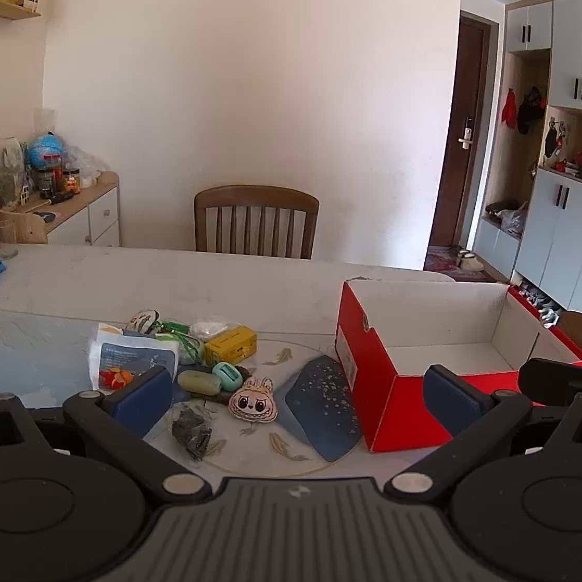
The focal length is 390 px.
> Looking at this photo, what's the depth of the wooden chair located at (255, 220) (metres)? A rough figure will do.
Roughly 1.46 m from the viewpoint.
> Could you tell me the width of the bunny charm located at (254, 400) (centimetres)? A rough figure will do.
About 5 cm.
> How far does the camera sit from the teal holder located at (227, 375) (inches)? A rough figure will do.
18 in or so.
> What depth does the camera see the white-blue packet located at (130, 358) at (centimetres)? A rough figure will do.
It's 43 cm away.
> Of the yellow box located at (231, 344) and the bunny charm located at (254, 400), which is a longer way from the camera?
I'd go with the yellow box.
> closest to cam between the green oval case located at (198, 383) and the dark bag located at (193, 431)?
Closer: the dark bag
